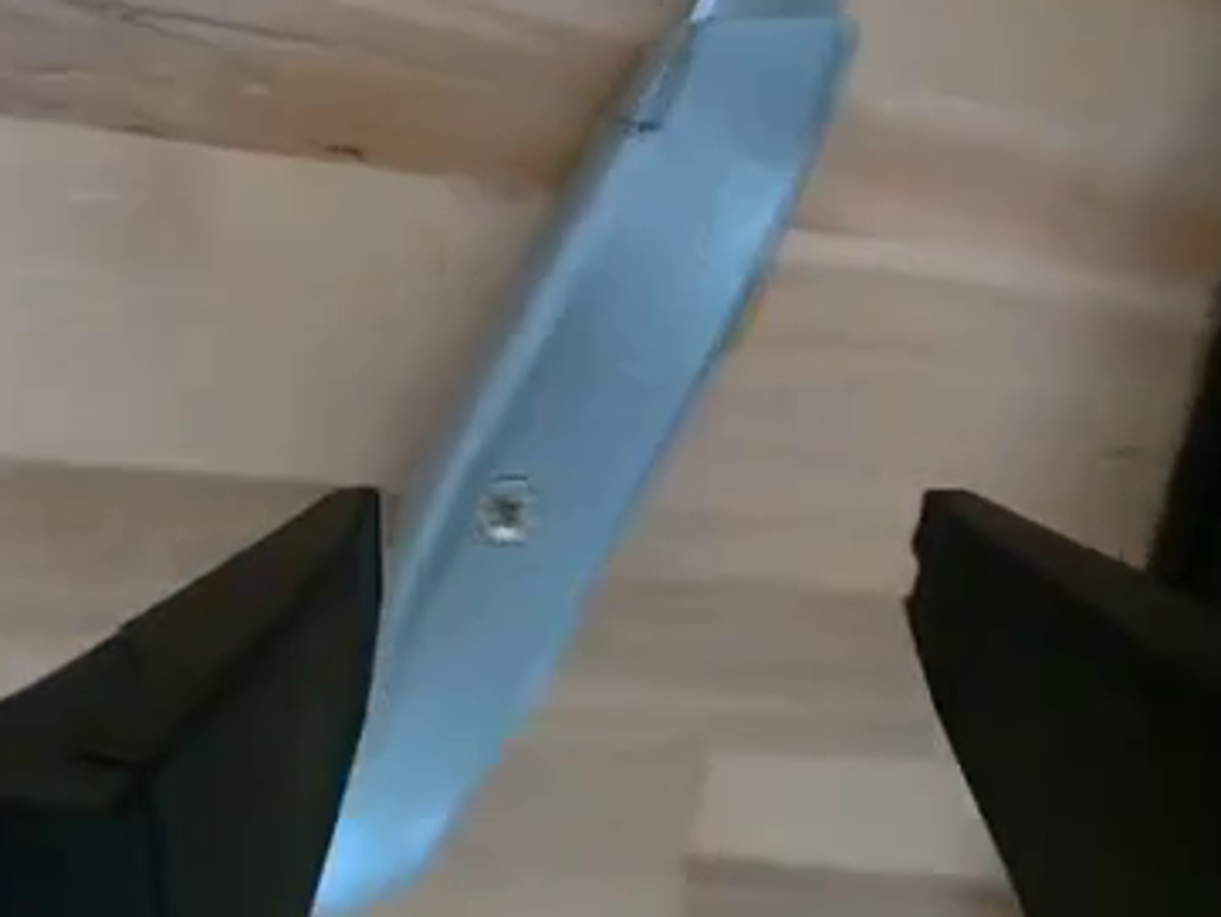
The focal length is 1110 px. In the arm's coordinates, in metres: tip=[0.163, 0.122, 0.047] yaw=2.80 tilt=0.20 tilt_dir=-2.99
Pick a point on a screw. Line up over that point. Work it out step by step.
Screw: pixel (505, 502)
Where the gripper would land: (568, 397)
Error right in the image ≈ -0.010 m
Error up in the image ≈ -0.015 m
Image right, in the arm's axes = (cos(yaw), sin(yaw)) = (cos(2.80), sin(2.80)) = (-0.942, 0.335)
Image up, in the arm's axes = (-sin(yaw), cos(yaw)) = (-0.335, -0.942)
Move = error right × image right + error up × image up = -0.010 × (-0.942, 0.335) + (-0.015) × (-0.335, -0.942) = (0.014, 0.011) m
Goal = tip + move = (0.163, 0.122) + (0.014, 0.011) = (0.177, 0.133) m
Distance to move = √(0.014² + 0.011²) = 0.018 m
Lined up before the move (within 0.02 m)? 0.018 < 0.02, so yes
